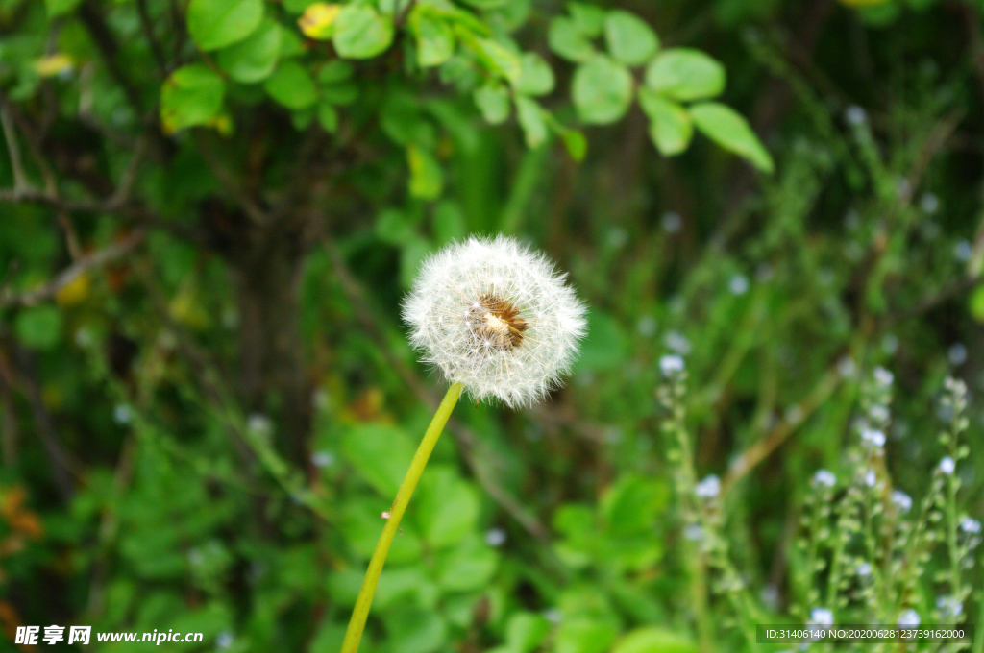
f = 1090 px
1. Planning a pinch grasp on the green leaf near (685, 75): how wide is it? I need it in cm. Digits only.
1.6
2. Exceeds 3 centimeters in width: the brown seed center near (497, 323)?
No.
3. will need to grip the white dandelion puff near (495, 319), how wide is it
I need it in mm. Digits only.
42
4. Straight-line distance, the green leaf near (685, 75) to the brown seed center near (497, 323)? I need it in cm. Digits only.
13.4
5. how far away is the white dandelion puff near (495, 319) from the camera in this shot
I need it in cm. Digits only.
25.1
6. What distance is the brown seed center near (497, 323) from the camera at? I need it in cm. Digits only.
25.1
